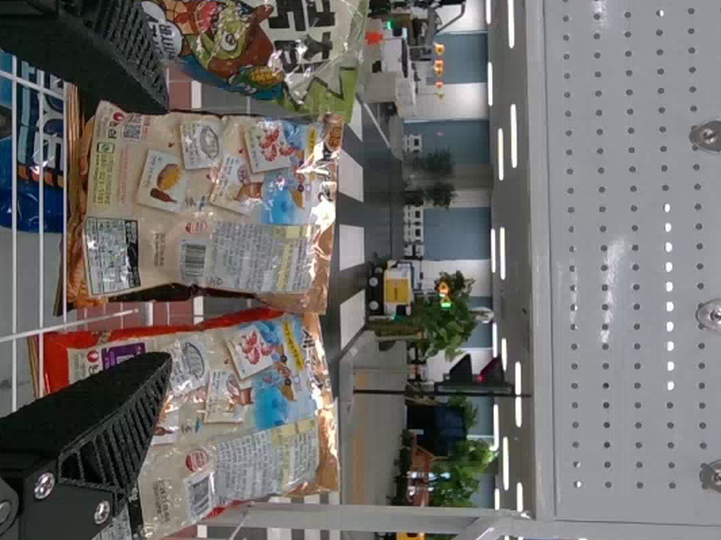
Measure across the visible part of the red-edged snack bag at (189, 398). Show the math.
Physical size ~ 14.3 cm
Endpoints: (177, 326), (210, 514)
Size in the image = sqrt((210 - 177)**2 + (514 - 326)**2) = 191 px
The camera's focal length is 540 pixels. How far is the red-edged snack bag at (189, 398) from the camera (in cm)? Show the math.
Distance from the camera = focal length * physical size / size in the image = 540 * 14.3 / 191 = 40.4 cm
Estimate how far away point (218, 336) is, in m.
0.410
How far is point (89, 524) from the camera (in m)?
0.104
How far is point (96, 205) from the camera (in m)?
0.376
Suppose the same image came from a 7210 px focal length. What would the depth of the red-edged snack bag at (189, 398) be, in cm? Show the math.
Distance from the camera = focal length * physical size / size in the image = 7210 * 14.3 / 191 = 539.8 cm
